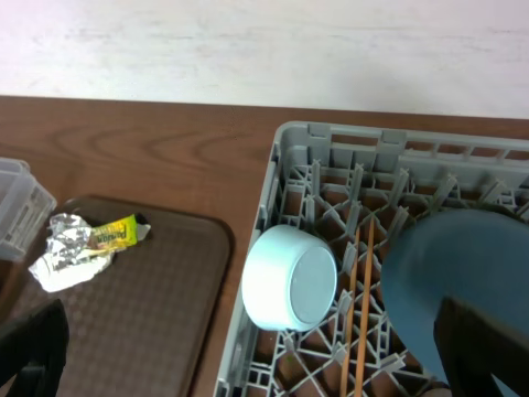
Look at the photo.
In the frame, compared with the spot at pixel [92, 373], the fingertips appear higher.
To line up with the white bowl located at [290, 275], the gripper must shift right.
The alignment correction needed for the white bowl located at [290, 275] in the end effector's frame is 3.5 cm right and 14.6 cm down.
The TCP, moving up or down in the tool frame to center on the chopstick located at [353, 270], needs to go 20.2 cm down.
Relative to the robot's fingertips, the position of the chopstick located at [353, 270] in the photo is higher.
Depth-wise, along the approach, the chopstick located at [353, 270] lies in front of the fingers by 30.2 cm.
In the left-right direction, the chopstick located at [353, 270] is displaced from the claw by 12.4 cm right.
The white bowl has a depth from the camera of 35.3 cm.
